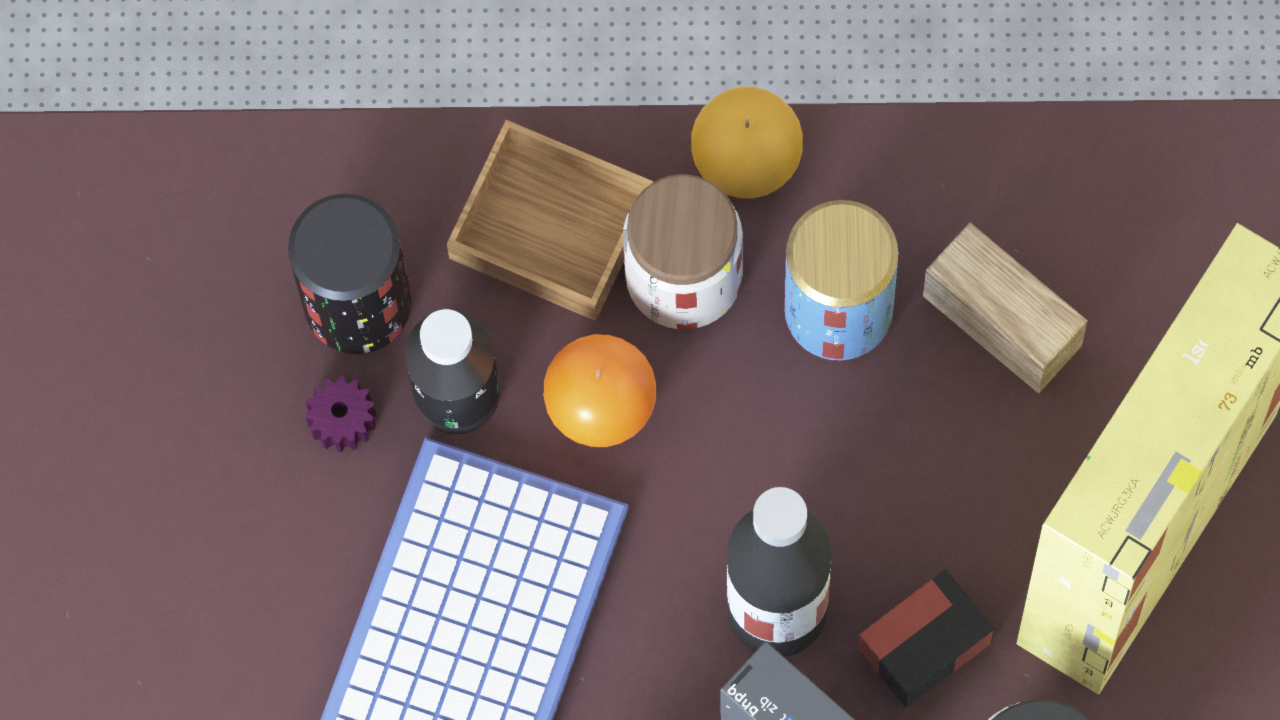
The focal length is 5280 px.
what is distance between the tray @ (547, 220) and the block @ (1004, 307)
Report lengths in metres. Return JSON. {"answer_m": 0.29}
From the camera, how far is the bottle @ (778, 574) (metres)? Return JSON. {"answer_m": 3.01}
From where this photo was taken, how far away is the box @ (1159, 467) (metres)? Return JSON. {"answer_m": 2.89}
